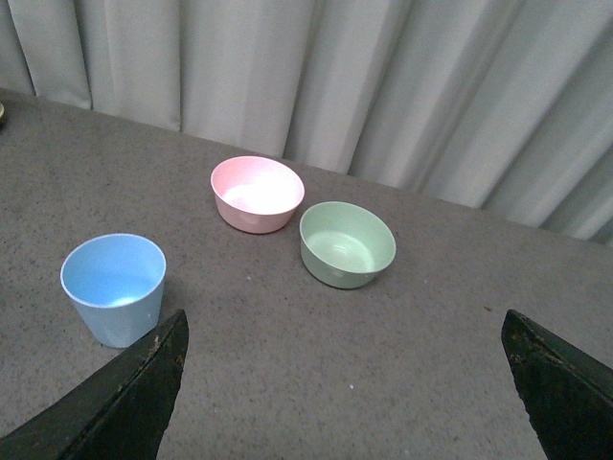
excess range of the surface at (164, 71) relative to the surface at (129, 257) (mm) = 199
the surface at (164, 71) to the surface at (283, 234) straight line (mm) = 297
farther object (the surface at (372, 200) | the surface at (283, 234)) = surface at (372, 200)
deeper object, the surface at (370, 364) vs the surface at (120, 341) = surface at (370, 364)
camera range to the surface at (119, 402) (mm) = 67
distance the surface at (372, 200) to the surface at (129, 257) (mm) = 376
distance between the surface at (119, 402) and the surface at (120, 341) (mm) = 296
